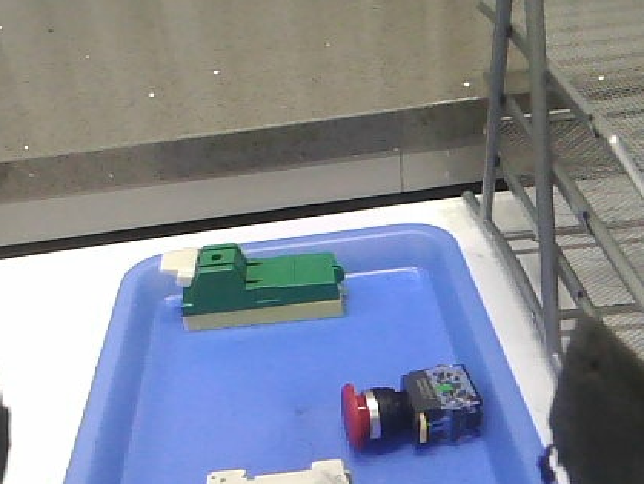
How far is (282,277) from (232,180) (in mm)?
145

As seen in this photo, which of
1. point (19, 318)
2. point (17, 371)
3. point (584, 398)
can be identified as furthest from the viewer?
point (19, 318)

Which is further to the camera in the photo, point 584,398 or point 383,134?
point 383,134

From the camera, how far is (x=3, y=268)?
659mm

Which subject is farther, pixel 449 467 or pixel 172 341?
pixel 172 341

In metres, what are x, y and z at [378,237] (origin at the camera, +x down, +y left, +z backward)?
(-0.004, -0.044, -0.587)

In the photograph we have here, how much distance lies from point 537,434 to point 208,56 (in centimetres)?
54.9

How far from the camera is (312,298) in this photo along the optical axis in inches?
21.55

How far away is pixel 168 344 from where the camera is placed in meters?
0.547

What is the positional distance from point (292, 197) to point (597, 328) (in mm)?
590

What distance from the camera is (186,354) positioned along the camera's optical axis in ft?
1.762

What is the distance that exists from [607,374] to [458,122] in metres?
0.575

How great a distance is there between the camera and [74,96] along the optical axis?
0.744m

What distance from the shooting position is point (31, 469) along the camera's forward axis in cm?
46.5

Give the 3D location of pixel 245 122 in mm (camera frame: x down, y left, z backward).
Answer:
(-104, 66, -644)

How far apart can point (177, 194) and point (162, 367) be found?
190 mm

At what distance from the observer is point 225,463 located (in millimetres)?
452

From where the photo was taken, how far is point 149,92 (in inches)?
28.70

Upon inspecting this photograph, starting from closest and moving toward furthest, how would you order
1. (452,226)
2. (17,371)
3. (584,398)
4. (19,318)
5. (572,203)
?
1. (584,398)
2. (572,203)
3. (17,371)
4. (19,318)
5. (452,226)

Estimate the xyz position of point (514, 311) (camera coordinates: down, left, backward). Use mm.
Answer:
(49, -136, -547)

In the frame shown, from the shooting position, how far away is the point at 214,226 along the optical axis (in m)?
0.686

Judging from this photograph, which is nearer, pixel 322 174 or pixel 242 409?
pixel 242 409

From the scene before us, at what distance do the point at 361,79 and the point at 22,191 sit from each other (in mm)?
322
